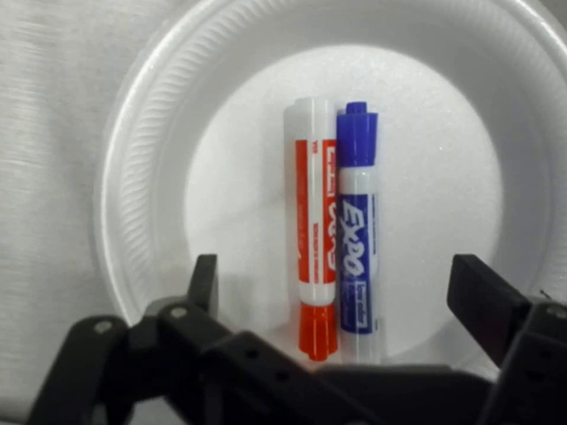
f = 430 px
Depth-wise, of the surface at column 470, row 294 and the surface at column 345, row 30, the nearer is the surface at column 470, row 294.
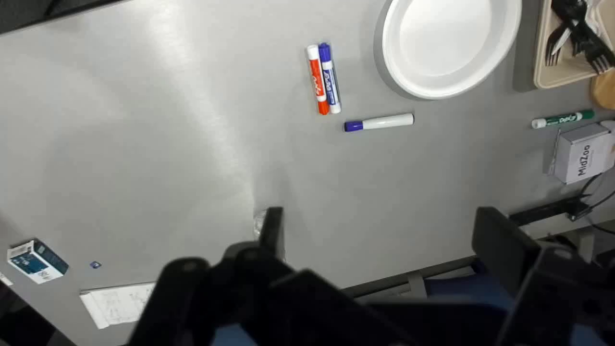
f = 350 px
Depth-wise, of the surface at column 377, row 263 and the surface at column 357, row 304, the nearer is the surface at column 357, row 304.
